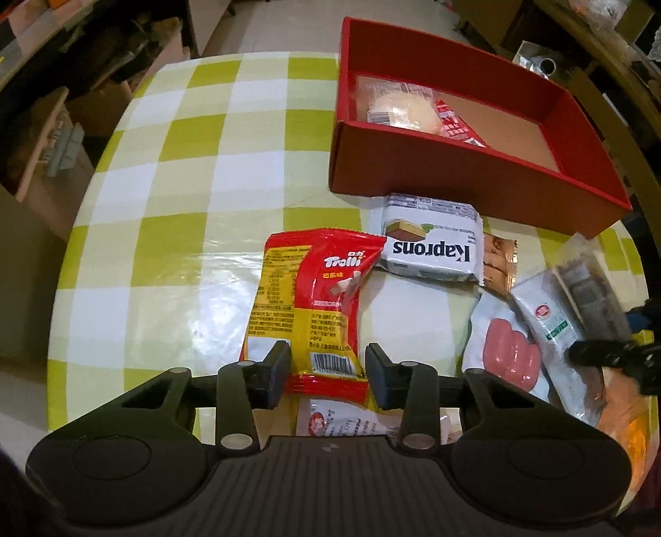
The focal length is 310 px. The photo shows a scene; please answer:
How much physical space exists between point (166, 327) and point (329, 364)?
10.6 centimetres

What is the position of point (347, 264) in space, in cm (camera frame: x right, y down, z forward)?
(0.9, -0.8, 16.3)

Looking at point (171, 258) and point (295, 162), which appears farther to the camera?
point (295, 162)

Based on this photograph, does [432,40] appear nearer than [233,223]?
No

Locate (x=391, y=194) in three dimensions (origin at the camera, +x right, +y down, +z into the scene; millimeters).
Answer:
(44, -60, 211)

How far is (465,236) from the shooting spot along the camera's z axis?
0.191 m

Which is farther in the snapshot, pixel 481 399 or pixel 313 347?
pixel 313 347

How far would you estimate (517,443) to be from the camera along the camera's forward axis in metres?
0.052

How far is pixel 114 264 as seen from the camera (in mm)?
185

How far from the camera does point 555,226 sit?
0.227m

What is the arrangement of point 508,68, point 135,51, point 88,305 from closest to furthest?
point 88,305, point 508,68, point 135,51

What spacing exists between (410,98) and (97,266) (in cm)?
27.0

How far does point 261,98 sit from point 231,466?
29.6 centimetres

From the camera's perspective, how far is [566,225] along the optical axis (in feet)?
0.730

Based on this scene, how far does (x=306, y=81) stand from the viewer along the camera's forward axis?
27.0 centimetres

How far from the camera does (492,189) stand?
0.196 metres

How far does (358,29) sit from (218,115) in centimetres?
16.2

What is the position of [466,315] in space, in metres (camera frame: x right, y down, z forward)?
(0.094, 0.025, 0.197)

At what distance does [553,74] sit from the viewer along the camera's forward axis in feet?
1.694

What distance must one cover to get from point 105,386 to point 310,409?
5.44 inches

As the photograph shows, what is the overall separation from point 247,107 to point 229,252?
15.1 centimetres

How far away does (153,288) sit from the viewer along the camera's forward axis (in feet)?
0.597

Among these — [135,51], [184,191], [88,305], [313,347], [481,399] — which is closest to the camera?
[481,399]
